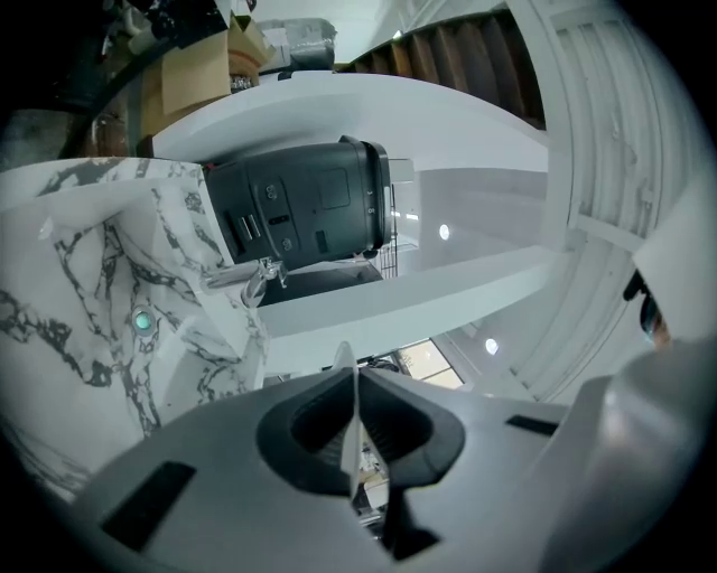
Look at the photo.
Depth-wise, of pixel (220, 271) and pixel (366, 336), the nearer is pixel (220, 271).
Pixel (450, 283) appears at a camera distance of 659 mm.
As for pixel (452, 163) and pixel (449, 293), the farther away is pixel (452, 163).
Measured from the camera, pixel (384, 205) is 645 mm away.
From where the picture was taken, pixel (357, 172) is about 607 mm away.
